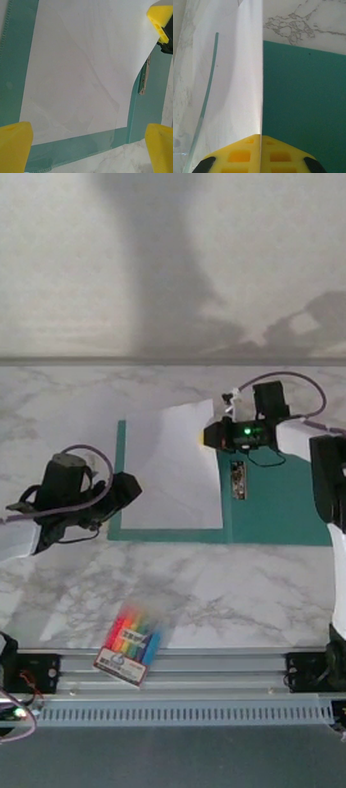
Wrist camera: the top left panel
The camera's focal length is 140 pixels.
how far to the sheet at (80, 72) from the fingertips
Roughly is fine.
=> It measures 0.09 m.
